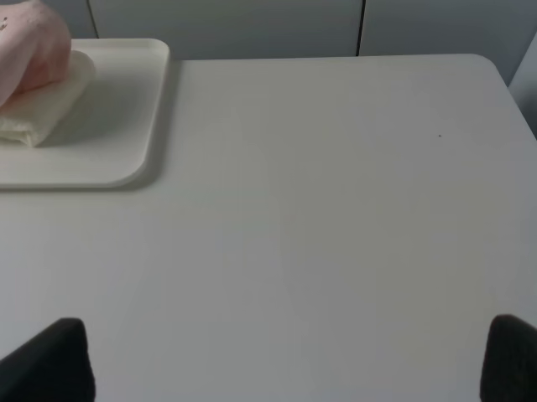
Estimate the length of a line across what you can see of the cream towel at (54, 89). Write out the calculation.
Actual span ≈ 12.7 cm
Edges: (7, 141), (86, 54)
Span in the image = √((86 − 7)² + (141 − 54)²) = 118 px
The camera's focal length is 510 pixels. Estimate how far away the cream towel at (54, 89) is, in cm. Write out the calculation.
Depth = focal length × actual span ÷ span in the image = 510 × 12.7 ÷ 118 = 54.9 cm
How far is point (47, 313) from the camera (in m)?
0.403
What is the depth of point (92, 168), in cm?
51.1
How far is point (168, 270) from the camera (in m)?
0.429
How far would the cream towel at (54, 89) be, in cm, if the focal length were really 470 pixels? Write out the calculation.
Depth = focal length × actual span ÷ span in the image = 470 × 12.7 ÷ 118 = 50.6 cm
